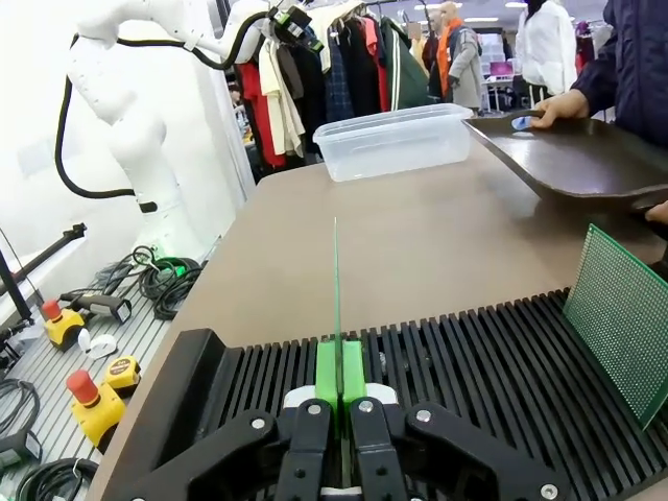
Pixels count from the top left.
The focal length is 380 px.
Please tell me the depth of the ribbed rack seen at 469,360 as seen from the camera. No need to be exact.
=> About 0.24 metres
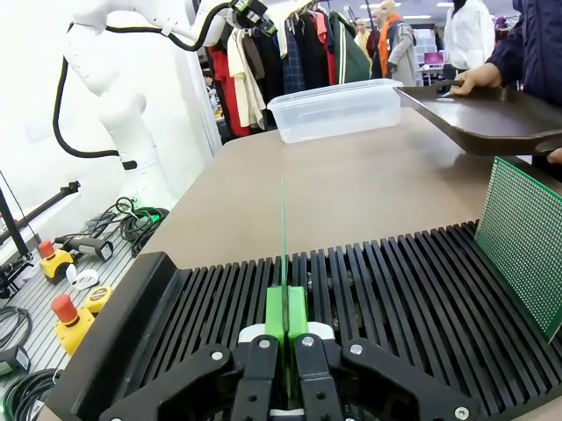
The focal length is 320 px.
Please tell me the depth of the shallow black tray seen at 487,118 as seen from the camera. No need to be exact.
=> About 0.45 metres
